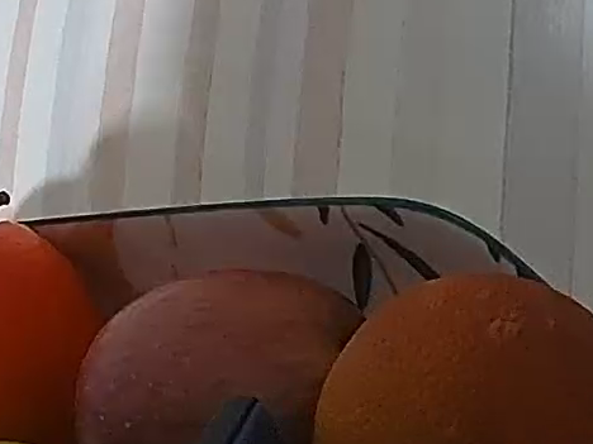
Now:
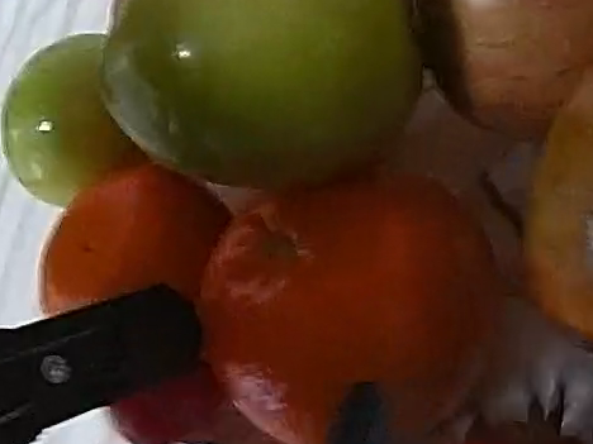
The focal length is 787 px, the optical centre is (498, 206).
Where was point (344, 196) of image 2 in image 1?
out of view
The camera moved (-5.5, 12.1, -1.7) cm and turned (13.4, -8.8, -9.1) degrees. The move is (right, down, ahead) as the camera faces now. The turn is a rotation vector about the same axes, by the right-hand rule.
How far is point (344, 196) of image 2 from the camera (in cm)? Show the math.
Same point in image 1: out of view, so can't triangulate
Depth ≈ 14.4 cm
